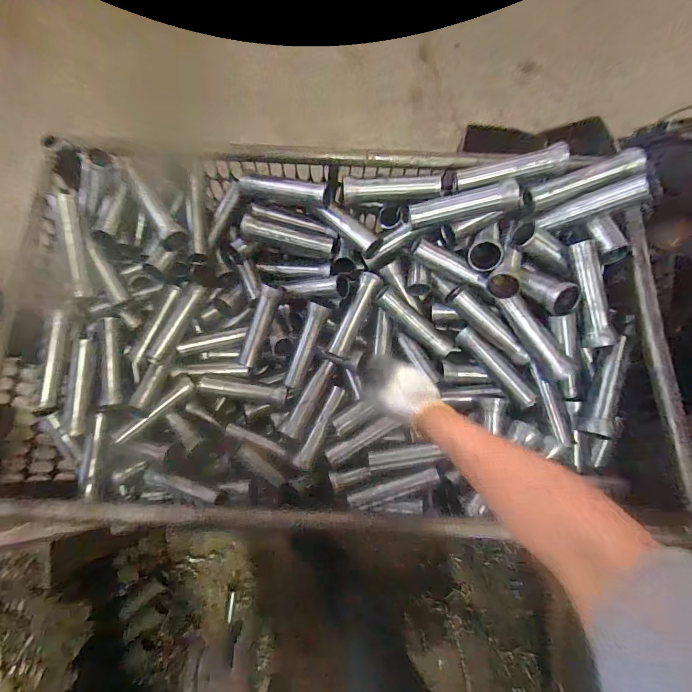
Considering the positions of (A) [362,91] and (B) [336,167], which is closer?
(B) [336,167]

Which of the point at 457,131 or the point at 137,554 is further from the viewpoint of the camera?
the point at 457,131

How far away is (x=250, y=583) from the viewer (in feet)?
3.508

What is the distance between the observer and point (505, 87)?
1608 mm

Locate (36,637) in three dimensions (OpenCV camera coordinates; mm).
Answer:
(-470, 441, 508)

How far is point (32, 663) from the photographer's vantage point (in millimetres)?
494

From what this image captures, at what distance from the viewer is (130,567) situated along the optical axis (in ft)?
2.908

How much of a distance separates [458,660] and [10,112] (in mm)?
2466

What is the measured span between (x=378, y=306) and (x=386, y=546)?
74.3 cm

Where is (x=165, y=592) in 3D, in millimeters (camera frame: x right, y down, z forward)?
(-470, 634, 901)

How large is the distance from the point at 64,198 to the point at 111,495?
1.979 ft

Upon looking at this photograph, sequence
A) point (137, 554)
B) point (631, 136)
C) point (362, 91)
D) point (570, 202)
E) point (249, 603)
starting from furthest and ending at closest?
1. point (362, 91)
2. point (631, 136)
3. point (249, 603)
4. point (137, 554)
5. point (570, 202)

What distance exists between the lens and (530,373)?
75.6 cm

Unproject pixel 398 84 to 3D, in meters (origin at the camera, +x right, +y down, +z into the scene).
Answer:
(0.195, -1.044, 1.589)

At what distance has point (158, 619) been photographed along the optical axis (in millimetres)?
877

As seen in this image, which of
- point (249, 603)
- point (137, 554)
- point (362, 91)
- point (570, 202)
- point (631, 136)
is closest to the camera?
point (570, 202)

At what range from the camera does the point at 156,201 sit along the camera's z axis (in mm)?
730

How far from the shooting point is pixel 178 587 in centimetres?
99.6

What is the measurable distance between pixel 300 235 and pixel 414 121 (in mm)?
1112

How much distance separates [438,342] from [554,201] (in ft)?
1.047

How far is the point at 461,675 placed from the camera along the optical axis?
1.018m

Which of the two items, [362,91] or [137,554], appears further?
[362,91]

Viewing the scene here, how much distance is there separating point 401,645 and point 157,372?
38.95 inches
